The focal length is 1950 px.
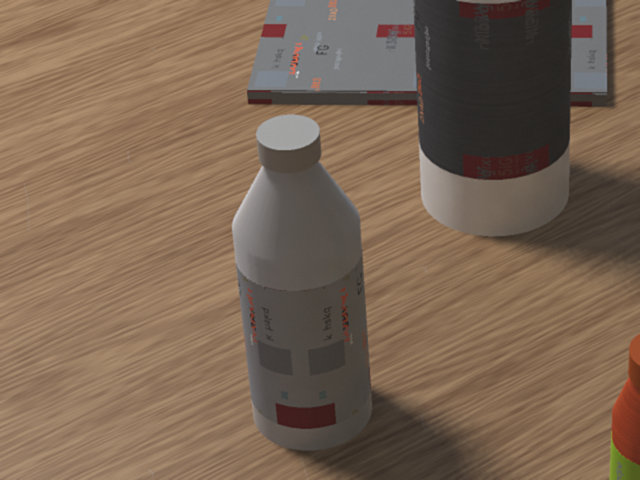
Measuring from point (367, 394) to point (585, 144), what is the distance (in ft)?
0.916

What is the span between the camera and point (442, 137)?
1.107 m

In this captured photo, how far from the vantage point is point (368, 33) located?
130.4cm

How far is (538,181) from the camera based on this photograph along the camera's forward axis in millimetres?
1117

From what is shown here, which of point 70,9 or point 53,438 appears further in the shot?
point 70,9

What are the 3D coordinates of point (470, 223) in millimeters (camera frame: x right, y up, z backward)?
(87, 10, -1132)

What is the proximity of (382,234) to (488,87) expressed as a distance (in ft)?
0.394

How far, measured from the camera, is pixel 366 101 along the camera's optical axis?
1.251 m

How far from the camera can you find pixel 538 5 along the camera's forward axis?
104.8 cm

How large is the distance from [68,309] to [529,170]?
10.73 inches

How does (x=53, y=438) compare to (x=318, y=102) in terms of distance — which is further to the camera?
(x=318, y=102)

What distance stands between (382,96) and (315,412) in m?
0.322

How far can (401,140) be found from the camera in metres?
1.218

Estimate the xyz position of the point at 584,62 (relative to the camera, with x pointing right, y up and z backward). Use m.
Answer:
(0.170, 0.114, -1.258)

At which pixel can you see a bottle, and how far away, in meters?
(302,294), 0.937 meters

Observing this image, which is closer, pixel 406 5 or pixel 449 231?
pixel 449 231

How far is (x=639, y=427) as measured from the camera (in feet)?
2.819

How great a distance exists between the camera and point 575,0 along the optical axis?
132.1 centimetres
